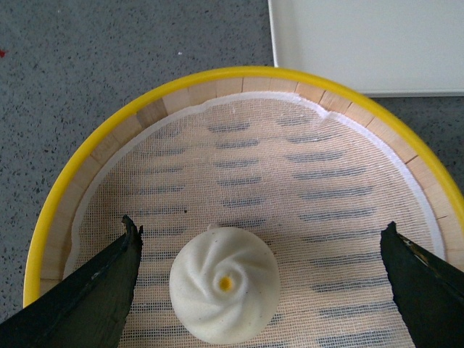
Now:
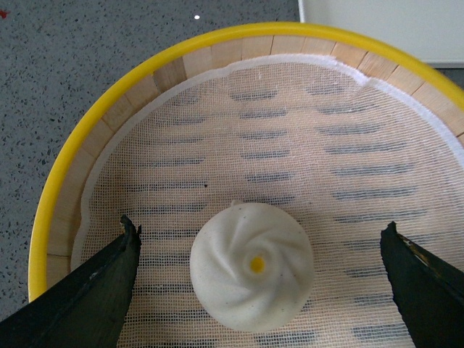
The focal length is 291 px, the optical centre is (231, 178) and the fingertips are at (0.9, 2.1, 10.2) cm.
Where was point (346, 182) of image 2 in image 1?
[312, 205]
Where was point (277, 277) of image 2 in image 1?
[243, 294]
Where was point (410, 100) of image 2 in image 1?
[365, 131]
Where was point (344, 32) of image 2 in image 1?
[304, 75]
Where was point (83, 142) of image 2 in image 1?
[74, 176]
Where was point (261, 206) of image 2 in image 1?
[232, 230]
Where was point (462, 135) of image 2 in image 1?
[409, 162]
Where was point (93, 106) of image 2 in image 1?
[83, 146]
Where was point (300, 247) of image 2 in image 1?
[265, 266]
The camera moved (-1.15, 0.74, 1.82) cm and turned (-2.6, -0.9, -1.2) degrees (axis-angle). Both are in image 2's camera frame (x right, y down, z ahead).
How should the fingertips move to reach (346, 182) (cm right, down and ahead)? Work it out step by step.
Match in image 1: (312, 205)
Lens distortion: small
Corrected for the turn = (312, 205) rotated by (2.6, 0.9, 1.2) degrees = (316, 194)
Disparity in x = 316 - 346 = -30 px
Pixels from centre = 316 - 231 = 85 px
Depth = (focal length · move right - pixels from centre · move ahead) / disparity = (291 · (-1.15) - 85 · 1.82) / (-30) = (-334.65 - 154.7) / (-30) = -489.35 / (-30) = 16.3 cm
Right of the camera = (x - centre x) · depth / focal length = (346 - 231) · 16.3 / 291 = 6.4 cm
Down from the camera = (y - centre y) · depth / focal length = (182 - 178) · 16.3 / 291 = 0.2 cm
From the fingertips = (right, down, depth) - fingertips = (6.4, 0.2, 16.3) - (0.9, 2.1, 10.2) = (5.5, -1.9, 6.1) cm
Is that point where the fingertips would close? no
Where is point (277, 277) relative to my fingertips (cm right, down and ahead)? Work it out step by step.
Match in image 1: (243, 294)
Lens distortion: small
Corrected for the turn = (243, 294) rotated by (2.6, 0.9, 1.2) degrees = (245, 279)
Disparity in x = 245 - 277 = -32 px
Pixels from centre = 245 - 231 = 14 px
Depth = (focal length · move right - pixels from centre · move ahead) / disparity = (291 · (-1.15) - 14 · 1.82) / (-32) = (-334.65 - 25.48) / (-32) = -360.13 / (-32) = 11.3 cm
Right of the camera = (x - centre x) · depth / focal length = (277 - 231) · 11.3 / 291 = 1.8 cm
Down from the camera = (y - centre y) · depth / focal length = (277 - 178) · 11.3 / 291 = 3.8 cm
From the fingertips = (right, down, depth) - fingertips = (1.8, 3.8, 11.3) - (0.9, 2.1, 10.2) = (0.9, 1.7, 1.1) cm
Is that point where the fingertips would close? no
